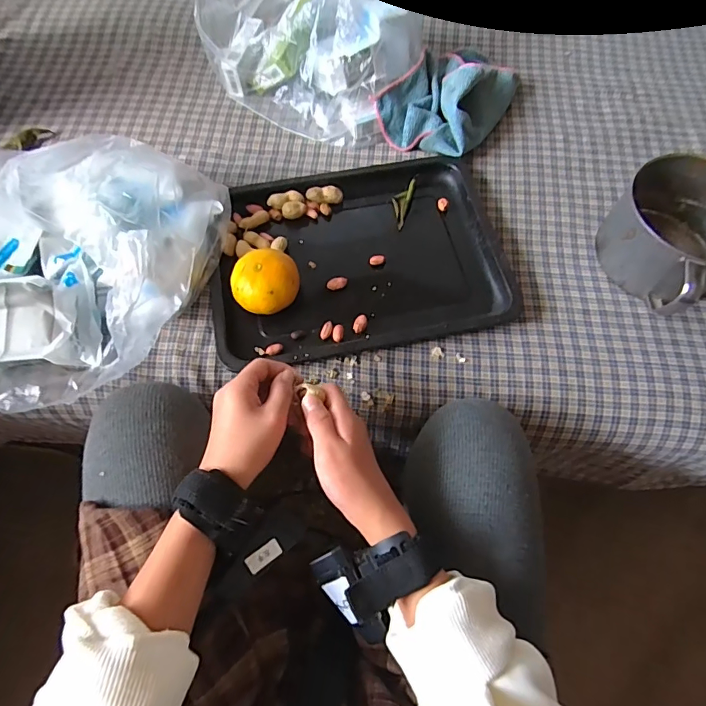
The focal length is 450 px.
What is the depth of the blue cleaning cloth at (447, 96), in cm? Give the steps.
Edges: (374, 102), (511, 102)
Actual size ~ 16.7 cm
Size in pixels = 511 - 374 = 137 px
Depth = focal length * actual size / size in pixels = 450 * 16.7 / 137 = 54.9 cm
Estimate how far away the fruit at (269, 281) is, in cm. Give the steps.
Edges: (229, 281), (300, 281)
Actual size ~ 6.9 cm
Size in pixels = 300 - 229 = 71 px
Depth = focal length * actual size / size in pixels = 450 * 6.9 / 71 = 43.7 cm
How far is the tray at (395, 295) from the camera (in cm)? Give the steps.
Edges: (209, 289), (499, 244)
Actual size ~ 31.4 cm
Size in pixels = sqrt((499 - 209)**2 + (289 - 244)**2) = 293 px
Depth = focal length * actual size / size in pixels = 450 * 31.4 / 293 = 48.2 cm
